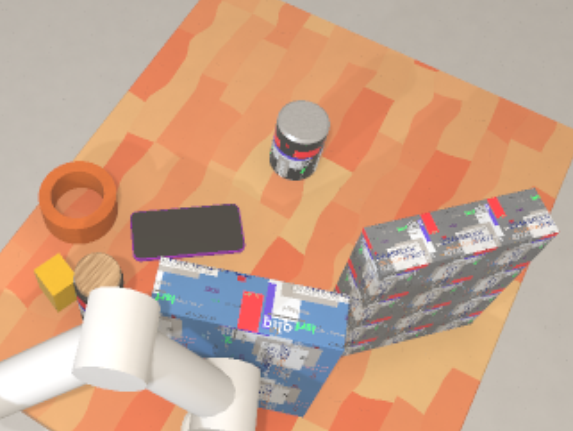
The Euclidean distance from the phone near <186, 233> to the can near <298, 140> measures 20.7 cm.
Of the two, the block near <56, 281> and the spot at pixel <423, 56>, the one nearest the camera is the block near <56, 281>.
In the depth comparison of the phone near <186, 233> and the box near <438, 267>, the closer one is the box.
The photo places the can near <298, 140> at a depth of 110.8 cm.
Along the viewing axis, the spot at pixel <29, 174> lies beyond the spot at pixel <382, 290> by 129.1 cm.
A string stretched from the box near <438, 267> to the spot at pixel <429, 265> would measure 1.8 cm.
